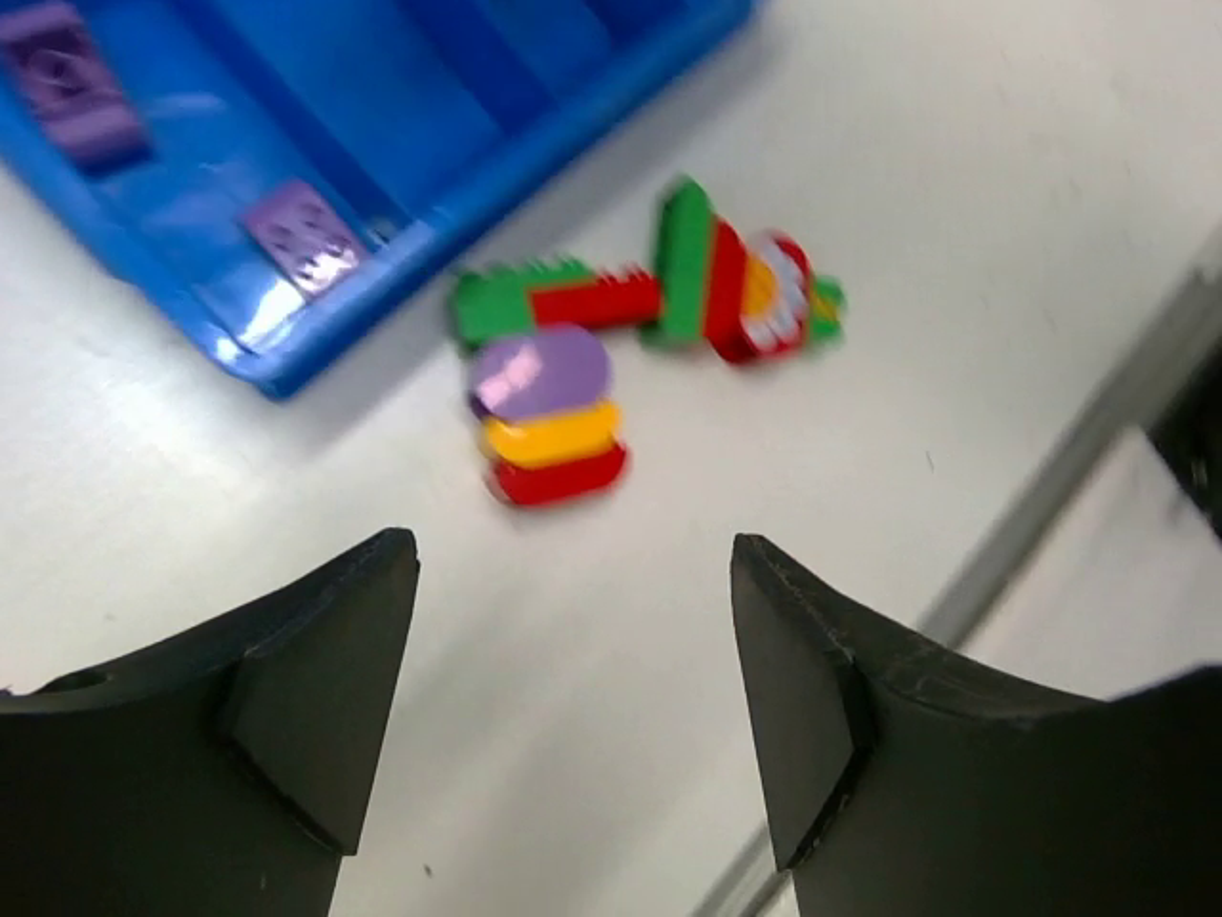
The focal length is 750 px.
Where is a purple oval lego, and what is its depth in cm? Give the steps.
Position in the image: (554, 371)
Edges: (473, 387), (607, 359)
Size in the image = √((607 - 473)² + (387 - 359)²) = 137 px
True size ≈ 6.3 cm
Distance = focal length · true size / size in the image = 750 · 6.3 / 137 = 34.5 cm
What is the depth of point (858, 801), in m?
0.077
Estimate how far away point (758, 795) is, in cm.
38.9
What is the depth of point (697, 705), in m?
0.381
